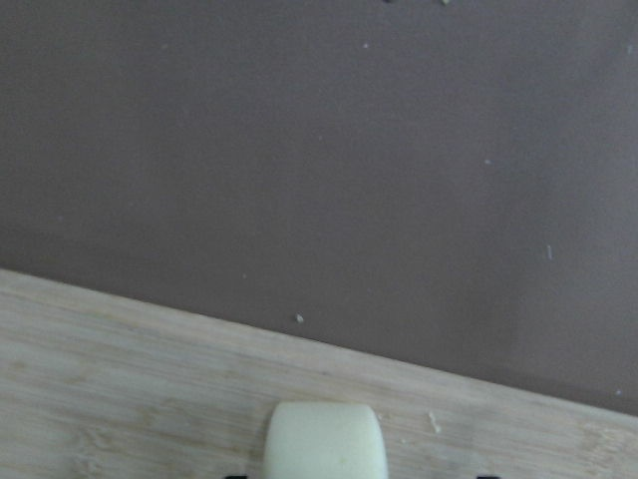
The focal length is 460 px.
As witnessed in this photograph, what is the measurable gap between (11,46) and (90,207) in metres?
0.057

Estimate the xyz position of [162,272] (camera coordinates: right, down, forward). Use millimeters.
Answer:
(-56, 12, 164)

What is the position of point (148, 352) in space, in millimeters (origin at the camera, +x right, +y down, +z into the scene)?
(-56, 37, 151)

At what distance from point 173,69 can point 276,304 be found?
0.088m

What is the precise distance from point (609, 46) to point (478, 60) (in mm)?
45

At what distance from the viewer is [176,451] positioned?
0.157 metres

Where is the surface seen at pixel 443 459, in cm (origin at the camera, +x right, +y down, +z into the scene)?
(4.3, 7.8, 16.1)

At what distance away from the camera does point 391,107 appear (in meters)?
0.157

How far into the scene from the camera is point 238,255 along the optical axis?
164 mm

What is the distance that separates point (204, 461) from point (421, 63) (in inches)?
6.05

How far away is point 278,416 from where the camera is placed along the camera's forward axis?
14.1 cm

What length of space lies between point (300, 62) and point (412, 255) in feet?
0.253

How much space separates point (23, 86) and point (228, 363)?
114mm

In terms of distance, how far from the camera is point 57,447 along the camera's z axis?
0.155 metres

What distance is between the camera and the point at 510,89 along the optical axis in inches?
6.18

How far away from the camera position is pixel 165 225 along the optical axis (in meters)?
0.161

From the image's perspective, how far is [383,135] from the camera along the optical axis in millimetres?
159

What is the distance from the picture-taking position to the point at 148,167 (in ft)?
0.517
